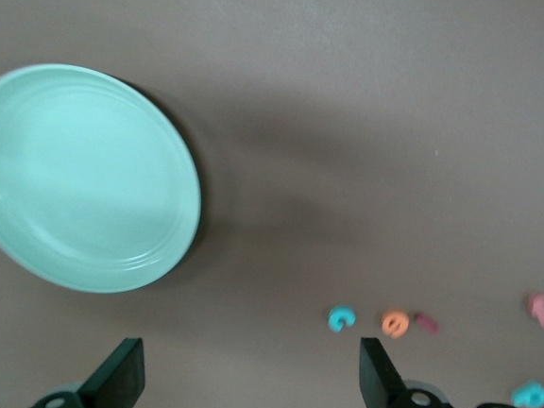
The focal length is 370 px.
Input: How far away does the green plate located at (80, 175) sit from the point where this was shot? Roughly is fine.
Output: 0.32 m
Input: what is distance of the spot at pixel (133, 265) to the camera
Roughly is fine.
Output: 0.34 m
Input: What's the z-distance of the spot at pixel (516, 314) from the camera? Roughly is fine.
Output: 0.35 m
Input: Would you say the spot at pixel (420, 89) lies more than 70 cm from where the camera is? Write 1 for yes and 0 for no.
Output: 0
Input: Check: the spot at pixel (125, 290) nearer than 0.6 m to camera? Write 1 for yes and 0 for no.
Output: 1
